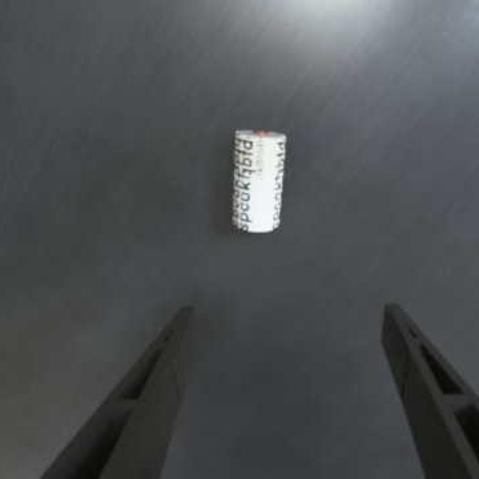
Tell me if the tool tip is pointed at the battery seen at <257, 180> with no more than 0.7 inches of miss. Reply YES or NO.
NO.

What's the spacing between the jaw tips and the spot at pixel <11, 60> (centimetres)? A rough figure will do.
19 centimetres.

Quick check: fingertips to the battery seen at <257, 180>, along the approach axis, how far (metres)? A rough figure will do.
0.07 metres.

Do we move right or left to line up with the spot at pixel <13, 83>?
Left.

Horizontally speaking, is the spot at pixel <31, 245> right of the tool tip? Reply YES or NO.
NO.

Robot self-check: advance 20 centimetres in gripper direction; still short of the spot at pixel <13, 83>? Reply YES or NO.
NO.

